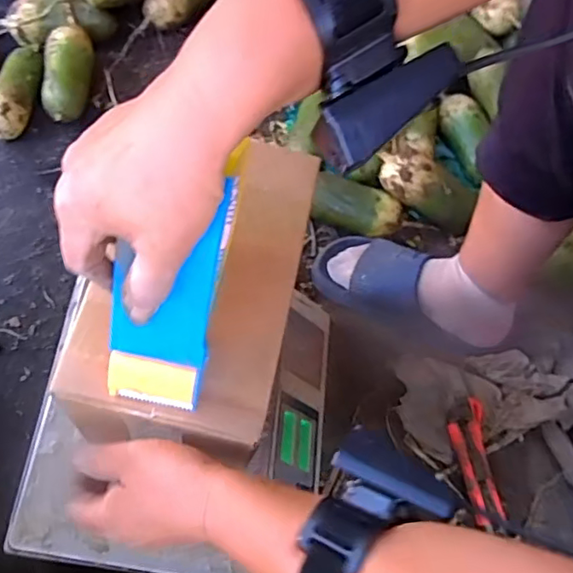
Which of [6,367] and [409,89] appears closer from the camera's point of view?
[409,89]

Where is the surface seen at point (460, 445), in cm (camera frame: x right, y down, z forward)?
(19.9, 18.7, 66.0)

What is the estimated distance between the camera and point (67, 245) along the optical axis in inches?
11.53

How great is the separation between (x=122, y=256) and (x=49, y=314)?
0.430 m

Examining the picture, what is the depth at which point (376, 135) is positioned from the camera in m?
0.283

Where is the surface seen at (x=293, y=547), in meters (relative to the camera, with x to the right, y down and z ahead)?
(0.004, 0.141, 0.289)

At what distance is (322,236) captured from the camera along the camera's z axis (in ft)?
2.646

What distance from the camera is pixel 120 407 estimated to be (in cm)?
36.3

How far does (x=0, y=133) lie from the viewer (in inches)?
30.74

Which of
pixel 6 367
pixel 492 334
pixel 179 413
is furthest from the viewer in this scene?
pixel 492 334

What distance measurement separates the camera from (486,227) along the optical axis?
0.650 meters

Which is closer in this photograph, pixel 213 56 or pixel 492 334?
pixel 213 56

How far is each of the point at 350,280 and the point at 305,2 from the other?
495mm

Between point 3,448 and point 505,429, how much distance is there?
596 millimetres

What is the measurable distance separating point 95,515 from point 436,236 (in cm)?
62.7

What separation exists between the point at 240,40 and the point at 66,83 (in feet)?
2.089

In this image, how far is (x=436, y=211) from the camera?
801 millimetres

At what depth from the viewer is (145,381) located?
346 mm

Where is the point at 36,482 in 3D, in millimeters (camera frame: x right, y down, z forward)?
(-239, 187, 490)

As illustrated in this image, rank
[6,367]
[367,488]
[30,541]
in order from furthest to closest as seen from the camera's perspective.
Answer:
1. [6,367]
2. [30,541]
3. [367,488]

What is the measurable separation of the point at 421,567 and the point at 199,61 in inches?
10.37

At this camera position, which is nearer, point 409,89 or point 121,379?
point 409,89

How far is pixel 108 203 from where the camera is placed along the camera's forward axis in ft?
0.878
